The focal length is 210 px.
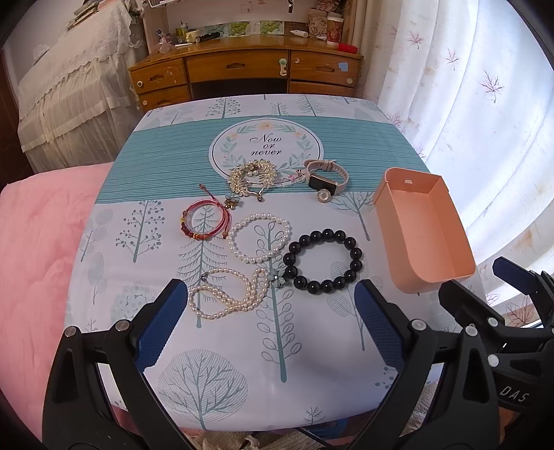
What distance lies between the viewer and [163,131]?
0.418 m

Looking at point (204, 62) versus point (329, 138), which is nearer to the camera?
point (329, 138)

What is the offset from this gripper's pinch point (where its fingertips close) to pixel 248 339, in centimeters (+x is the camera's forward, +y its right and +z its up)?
(6.7, -2.4, -9.4)

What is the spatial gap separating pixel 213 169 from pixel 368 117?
0.404 metres

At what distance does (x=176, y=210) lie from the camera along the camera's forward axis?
0.952 ft

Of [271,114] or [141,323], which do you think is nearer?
[141,323]

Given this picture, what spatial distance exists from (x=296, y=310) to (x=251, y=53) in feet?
3.337

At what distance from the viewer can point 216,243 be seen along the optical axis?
261 mm

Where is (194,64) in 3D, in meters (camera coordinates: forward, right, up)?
(0.784, -0.375, 0.743)

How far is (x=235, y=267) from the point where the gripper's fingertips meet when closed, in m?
0.124

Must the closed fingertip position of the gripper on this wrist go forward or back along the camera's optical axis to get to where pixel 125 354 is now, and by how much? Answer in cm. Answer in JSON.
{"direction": "back", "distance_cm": 8.3}

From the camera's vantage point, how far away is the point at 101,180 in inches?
20.11

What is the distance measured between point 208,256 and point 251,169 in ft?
0.503

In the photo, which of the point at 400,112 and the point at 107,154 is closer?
the point at 400,112

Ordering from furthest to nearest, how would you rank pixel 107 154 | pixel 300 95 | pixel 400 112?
1. pixel 107 154
2. pixel 400 112
3. pixel 300 95

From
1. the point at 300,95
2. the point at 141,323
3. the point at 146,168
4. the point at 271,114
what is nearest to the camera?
the point at 141,323

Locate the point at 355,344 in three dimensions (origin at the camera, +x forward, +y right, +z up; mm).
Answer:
(190, 92, -139)

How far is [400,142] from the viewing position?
40.1 centimetres

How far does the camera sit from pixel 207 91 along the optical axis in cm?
91.6

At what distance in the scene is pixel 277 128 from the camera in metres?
0.406

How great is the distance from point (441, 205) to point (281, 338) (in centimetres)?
32.0

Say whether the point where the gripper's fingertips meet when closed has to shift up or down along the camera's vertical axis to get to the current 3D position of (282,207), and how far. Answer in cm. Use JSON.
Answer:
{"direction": "up", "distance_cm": 4.9}

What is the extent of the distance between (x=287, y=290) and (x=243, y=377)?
0.110m

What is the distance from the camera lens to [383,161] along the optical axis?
0.357 metres

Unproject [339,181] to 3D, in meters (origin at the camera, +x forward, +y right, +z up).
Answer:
(0.324, 0.108, 0.058)

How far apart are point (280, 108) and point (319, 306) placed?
43.2 centimetres

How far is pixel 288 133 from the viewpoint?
1.305ft
